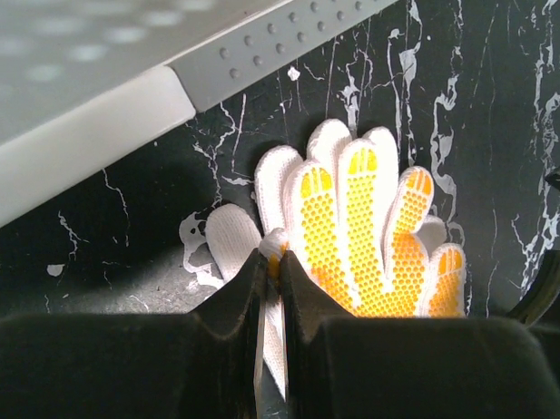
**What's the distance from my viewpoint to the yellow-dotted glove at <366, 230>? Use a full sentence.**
Seen from the camera, the yellow-dotted glove at <366, 230> lies at a depth of 7.8 inches.

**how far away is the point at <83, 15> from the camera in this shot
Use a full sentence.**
The camera sees the point at <83, 15> at a depth of 5.0 inches.

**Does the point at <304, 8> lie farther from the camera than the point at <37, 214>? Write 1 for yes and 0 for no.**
0

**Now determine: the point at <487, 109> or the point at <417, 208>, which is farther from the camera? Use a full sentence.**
Of the point at <487, 109> and the point at <417, 208>, the more distant from the viewpoint is the point at <487, 109>.

